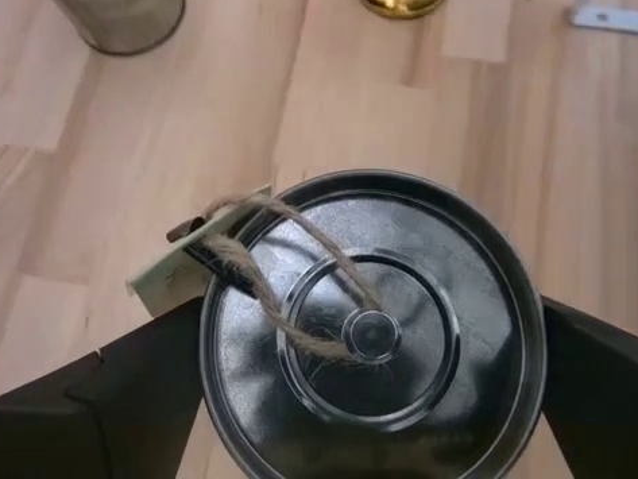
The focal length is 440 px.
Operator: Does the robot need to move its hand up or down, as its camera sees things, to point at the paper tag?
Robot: up
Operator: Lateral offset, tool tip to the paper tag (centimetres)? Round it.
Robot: left by 4
